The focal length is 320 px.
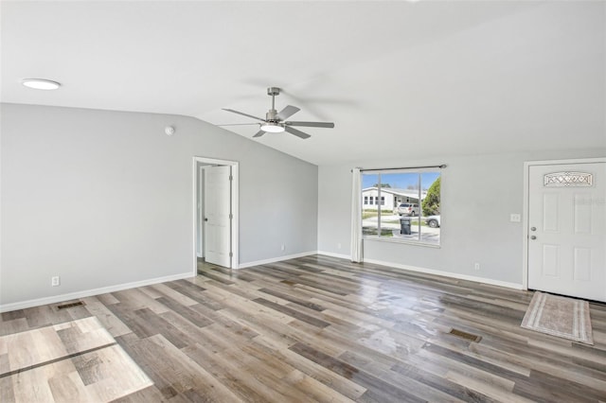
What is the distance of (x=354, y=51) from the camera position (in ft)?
9.77

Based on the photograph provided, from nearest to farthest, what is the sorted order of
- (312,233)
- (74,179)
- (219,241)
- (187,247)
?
(74,179)
(187,247)
(219,241)
(312,233)

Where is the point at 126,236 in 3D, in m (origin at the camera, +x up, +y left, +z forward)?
(-0.56, 2.78, 5.06)

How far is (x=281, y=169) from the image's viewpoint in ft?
24.1

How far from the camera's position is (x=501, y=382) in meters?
2.64

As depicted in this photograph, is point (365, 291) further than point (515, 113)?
Yes

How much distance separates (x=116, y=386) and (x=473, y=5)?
155 inches

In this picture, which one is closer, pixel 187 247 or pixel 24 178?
pixel 24 178

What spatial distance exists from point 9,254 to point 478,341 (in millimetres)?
5709

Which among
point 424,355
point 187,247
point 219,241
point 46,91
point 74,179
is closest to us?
point 424,355

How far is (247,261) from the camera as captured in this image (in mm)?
6711

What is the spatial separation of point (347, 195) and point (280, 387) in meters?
5.41

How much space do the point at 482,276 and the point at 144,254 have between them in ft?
19.0

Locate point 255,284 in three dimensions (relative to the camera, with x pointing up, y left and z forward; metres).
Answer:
(-1.41, 0.81, 5.47)

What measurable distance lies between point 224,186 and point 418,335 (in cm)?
459

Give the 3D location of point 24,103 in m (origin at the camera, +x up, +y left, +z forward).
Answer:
(1.28, 3.63, 4.19)

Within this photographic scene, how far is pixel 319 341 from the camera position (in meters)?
3.37

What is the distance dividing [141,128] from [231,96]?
187 centimetres

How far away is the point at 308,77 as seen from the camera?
11.9ft

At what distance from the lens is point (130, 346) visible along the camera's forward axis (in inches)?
127

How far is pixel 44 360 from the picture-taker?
295 cm

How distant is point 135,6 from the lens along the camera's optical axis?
2.09 m
